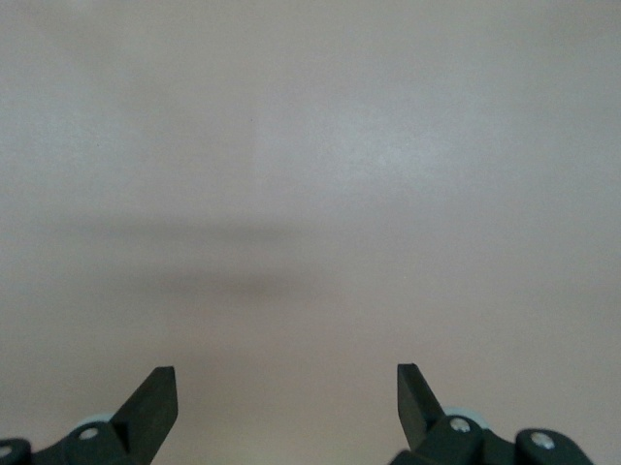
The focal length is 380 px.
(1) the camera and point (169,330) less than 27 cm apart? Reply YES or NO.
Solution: NO
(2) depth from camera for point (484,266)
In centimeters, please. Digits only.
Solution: 60.8
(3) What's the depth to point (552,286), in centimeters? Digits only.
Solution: 60.9
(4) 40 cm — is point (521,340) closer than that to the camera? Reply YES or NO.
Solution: NO
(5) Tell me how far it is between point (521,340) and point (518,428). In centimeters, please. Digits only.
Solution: 16.1
